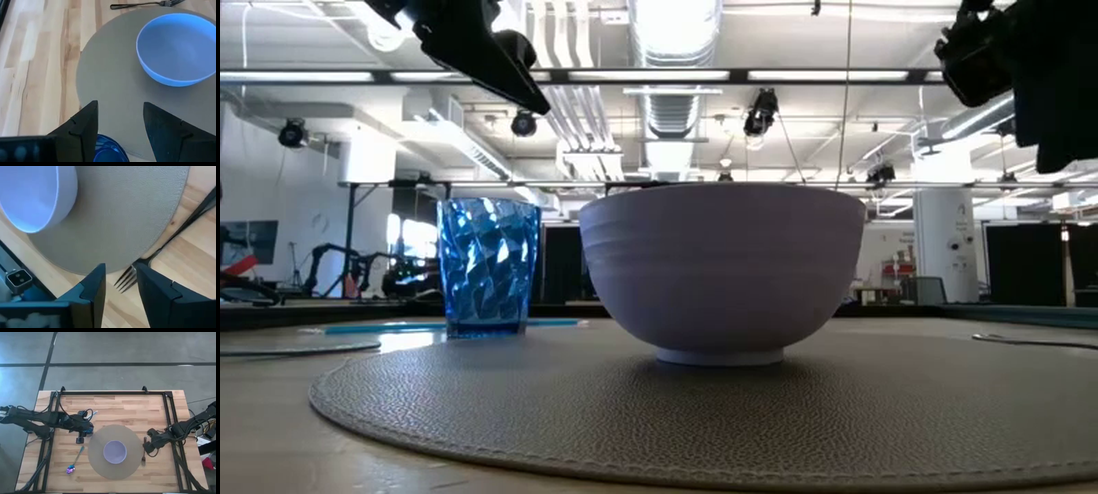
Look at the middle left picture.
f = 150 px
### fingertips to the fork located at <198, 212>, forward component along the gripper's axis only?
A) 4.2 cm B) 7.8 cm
B

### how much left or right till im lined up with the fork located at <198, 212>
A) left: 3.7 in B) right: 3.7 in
B

